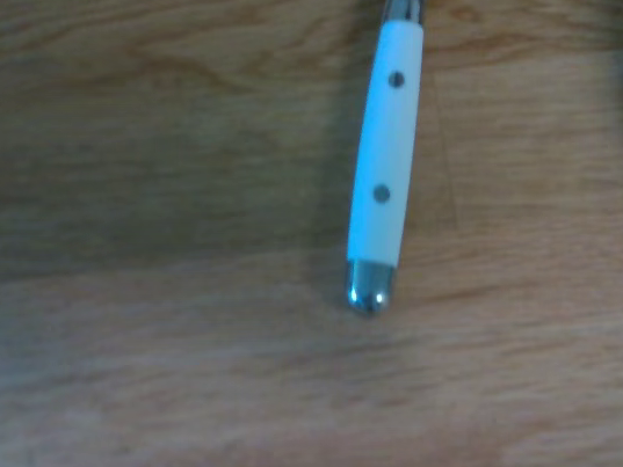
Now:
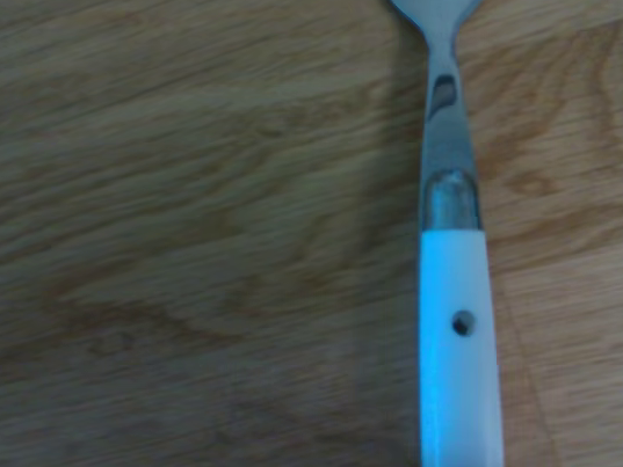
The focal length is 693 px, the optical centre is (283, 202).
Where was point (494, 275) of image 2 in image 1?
[428, 66]
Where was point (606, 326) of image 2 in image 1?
[500, 112]
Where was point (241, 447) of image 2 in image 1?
[242, 156]
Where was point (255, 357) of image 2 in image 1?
[260, 103]
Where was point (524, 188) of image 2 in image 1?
[462, 16]
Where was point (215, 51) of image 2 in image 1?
out of view
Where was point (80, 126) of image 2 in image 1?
out of view
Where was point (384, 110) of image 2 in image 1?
out of view
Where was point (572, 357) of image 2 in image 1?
[473, 129]
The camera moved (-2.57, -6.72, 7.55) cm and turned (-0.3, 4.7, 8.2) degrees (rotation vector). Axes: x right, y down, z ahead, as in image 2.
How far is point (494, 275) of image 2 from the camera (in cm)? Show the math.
Same point in image 1: (428, 66)
Lens distortion: small
Corrected for the turn = (428, 66) rotated by (0.3, -4.7, -8.2) degrees = (349, 49)
Shift in y = 49 - 275 = -226 px
Pixels from centre = 49 - 202 = -153 px
Depth = (focal length × move down - pixels from centre × move ahead) / shift = (693 × (-6.72) - (-153) × 7.55) / (-226) = (-4656.96 - (-1155.15)) / (-226) = -3501.81 / (-226) = 15.5 cm
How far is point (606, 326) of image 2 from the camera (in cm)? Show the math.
Same point in image 1: (500, 112)
Lens distortion: small
Corrected for the turn = (500, 112) rotated by (0.3, -4.7, -8.2) degrees = (424, 85)
Shift in y = 85 - 326 = -241 px
Pixels from centre = 85 - 202 = -117 px
Depth = (focal length × move down - pixels from centre × move ahead) / shift = (693 × (-6.72) - (-117) × 7.55) / (-241) = (-4656.96 - (-883.35)) / (-241) = -3773.61 / (-241) = 15.7 cm
